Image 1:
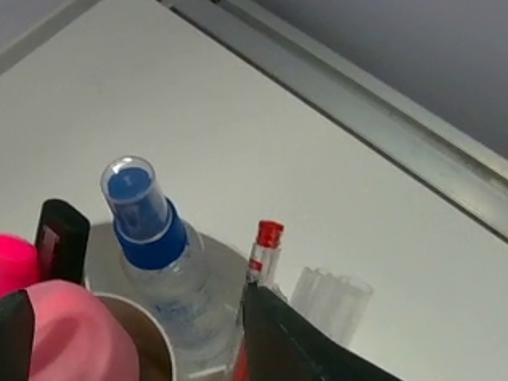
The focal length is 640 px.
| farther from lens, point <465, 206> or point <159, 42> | Point <159, 42>. |
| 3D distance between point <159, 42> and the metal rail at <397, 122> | 17.0 cm. |
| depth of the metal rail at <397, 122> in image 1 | 40.4 cm. |
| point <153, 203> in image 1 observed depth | 19.4 cm. |
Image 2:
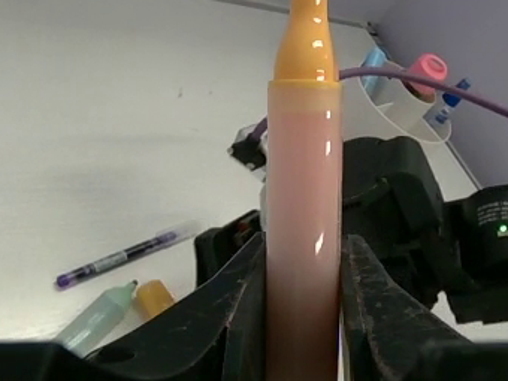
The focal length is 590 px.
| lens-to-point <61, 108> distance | 58.0 cm. |
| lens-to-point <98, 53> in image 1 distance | 44.9 cm. |
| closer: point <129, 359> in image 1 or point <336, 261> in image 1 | Point <129, 359> in image 1. |
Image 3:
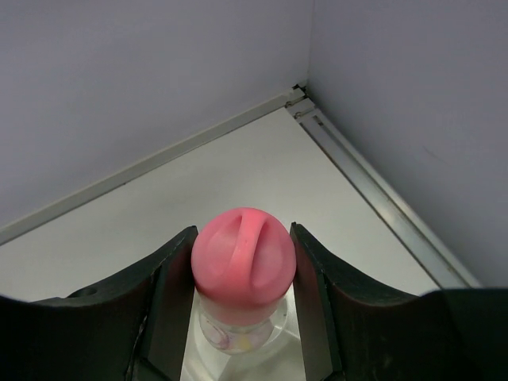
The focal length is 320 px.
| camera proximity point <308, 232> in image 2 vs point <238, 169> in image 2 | Point <308, 232> in image 2. |
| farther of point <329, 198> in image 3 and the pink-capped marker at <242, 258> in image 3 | Point <329, 198> in image 3. |
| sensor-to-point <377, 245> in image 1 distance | 34.5 cm. |
